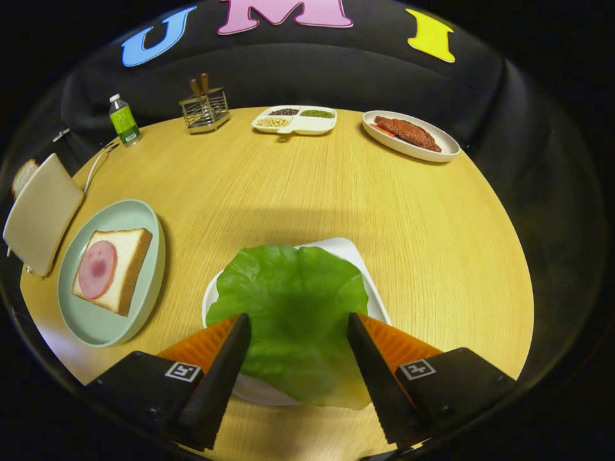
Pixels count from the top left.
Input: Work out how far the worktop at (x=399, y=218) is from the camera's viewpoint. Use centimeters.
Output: 22.7 cm
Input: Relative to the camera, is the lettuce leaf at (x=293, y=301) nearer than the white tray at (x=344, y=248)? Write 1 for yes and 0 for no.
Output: 1
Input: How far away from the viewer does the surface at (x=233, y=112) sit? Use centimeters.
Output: 47.1 cm
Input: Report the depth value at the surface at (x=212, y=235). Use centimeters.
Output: 21.2 cm
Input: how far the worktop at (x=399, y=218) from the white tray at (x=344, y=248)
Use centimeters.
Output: 8.6 cm
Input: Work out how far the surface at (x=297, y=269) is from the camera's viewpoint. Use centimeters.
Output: 16.1 cm
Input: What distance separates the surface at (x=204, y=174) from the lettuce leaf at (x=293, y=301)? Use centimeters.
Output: 25.5 cm
